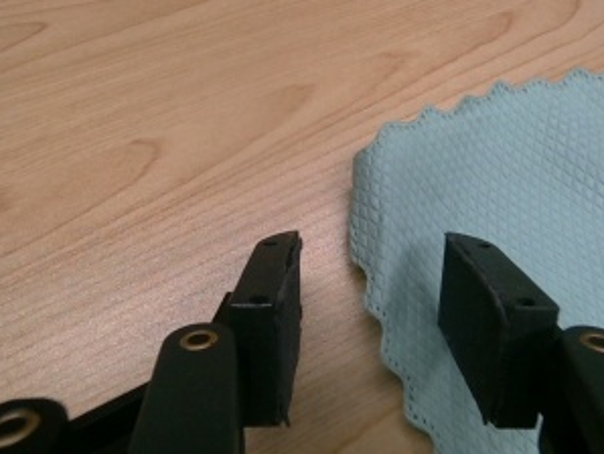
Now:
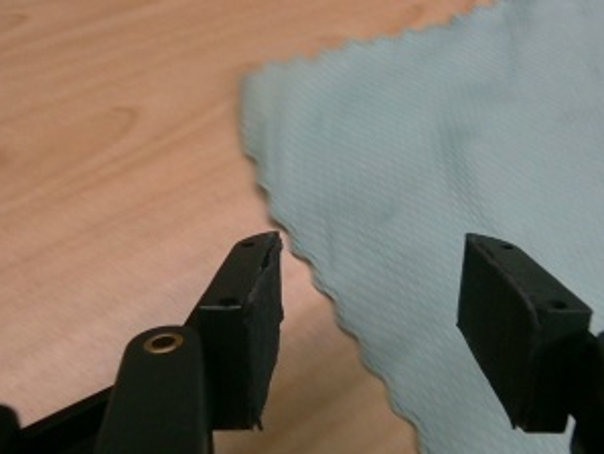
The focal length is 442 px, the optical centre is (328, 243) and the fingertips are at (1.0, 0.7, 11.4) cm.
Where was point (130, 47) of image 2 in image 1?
[160, 64]
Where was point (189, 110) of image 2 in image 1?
[223, 145]
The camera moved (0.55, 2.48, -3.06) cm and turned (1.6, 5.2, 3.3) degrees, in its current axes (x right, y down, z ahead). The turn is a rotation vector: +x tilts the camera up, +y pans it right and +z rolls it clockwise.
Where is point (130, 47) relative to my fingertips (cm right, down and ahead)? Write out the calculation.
Same point in image 1: (160, 64)
Lens distortion: small
Without the rotation = (160, 64) rotated by (-1.6, -5.2, -3.3) degrees = (104, 83)
Parallax in y = 83 - 47 = 36 px
Pixels from centre = 83 - 243 = -160 px
Depth = (focal length × move down - pixels from centre × move ahead) / parallax = (442 × 2.48 - (-160) × (-3.06)) / 36 = (1096.16 - 489.6) / 36 = 606.56 / 36 = 16.8 cm
Right of the camera ≈ -7.7 cm
Down from the camera ≈ -7.6 cm
From the fingertips = (right, down, depth) - fingertips = (-7.7, -7.6, 16.8) - (1.0, 0.7, 11.4) = (-8.7, -8.3, 5.4) cm
Between the fingers? no
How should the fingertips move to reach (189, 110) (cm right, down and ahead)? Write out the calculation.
Same point in image 1: (223, 145)
Lens distortion: small
Without the rotation = (223, 145) rotated by (-1.6, -5.2, -3.3) degrees = (175, 163)
Parallax in y = 163 - 110 = 53 px
Pixels from centre = 163 - 243 = -80 px
Depth = (focal length × move down - pixels from centre × move ahead) / parallax = (442 × 2.48 - (-80) × (-3.06)) / 53 = (1096.16 - 244.8) / 53 = 851.36 / 53 = 16.1 cm
Right of the camera = (x - centre x) × depth / focal length = (189 - 328) × 16.1 / 442 = -5.1 cm
Down from the camera = (y - centre y) × depth / focal length = (110 - 243) × 16.1 / 442 = -4.8 cm
From the fingertips = (right, down, depth) - fingertips = (-5.1, -4.8, 16.1) - (1.0, 0.7, 11.4) = (-6.1, -5.5, 4.7) cm
Between the fingers? no
